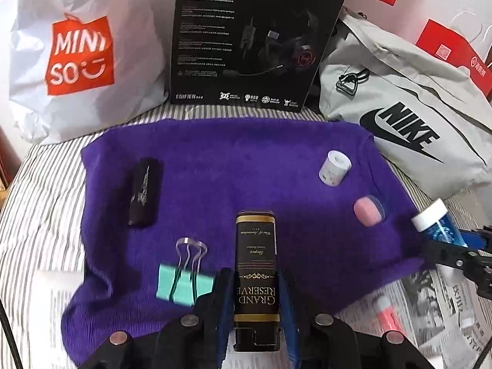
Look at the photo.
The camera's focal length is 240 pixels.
- Quick check: width of the small white cylinder at pixel <336, 164>? (in centimetres)
- Roughly 2.7 centimetres
